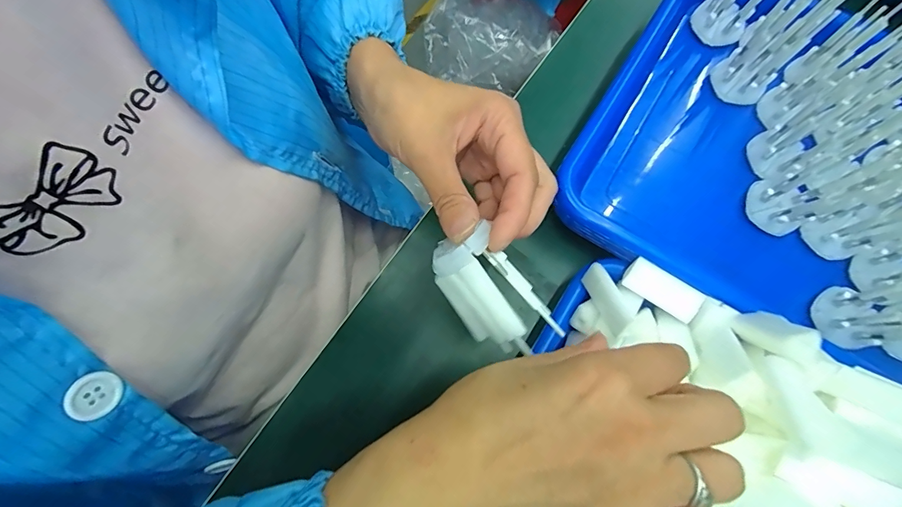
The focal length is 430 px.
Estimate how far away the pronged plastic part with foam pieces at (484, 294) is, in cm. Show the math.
Endpoints: (447, 239), (527, 355)
Actual size ≈ 7.6 cm
Apparent size = sqrt((527 - 447)^2 + (355 - 239)^2) = 141 px
Distance = focal length * actual size / apparent size = 430 * 7.6 / 141 = 23.2 cm
